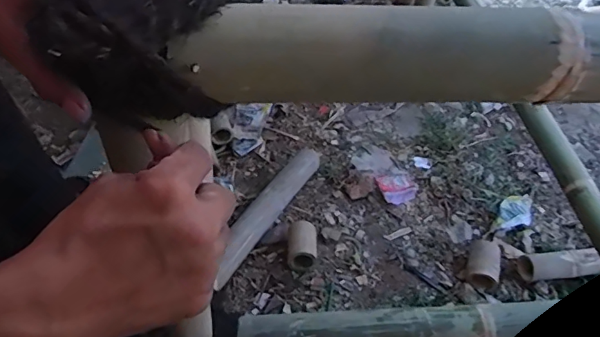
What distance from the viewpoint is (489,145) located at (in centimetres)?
145.2

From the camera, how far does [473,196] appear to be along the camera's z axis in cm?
133.7

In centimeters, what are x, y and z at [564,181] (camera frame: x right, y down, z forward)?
(59.3, 3.0, 107.3)

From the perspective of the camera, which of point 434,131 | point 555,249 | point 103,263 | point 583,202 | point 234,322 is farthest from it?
point 434,131

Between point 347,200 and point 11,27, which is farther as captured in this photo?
point 347,200

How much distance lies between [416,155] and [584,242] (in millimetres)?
490

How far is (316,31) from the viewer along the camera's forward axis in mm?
315

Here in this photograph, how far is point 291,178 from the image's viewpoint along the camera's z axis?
1.239 m

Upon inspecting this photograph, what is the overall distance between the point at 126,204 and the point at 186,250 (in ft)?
0.123

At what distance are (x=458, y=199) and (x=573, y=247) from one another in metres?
0.306

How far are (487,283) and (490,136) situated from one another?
1.763 feet

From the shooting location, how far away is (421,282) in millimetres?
1170

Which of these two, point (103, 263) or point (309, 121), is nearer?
point (103, 263)

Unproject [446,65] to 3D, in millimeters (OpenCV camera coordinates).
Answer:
(101, -71, 331)

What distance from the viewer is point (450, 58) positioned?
329 mm

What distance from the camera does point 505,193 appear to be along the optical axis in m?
1.350

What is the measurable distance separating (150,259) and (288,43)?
16.1cm

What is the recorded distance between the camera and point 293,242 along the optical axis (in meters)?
1.122

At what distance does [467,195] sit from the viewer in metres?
1.339

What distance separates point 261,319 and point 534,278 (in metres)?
0.746

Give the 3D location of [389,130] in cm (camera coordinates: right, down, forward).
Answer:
(27.2, -11.5, 146.2)

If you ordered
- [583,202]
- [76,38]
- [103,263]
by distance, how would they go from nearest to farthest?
[103,263] → [76,38] → [583,202]

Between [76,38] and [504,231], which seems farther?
[504,231]
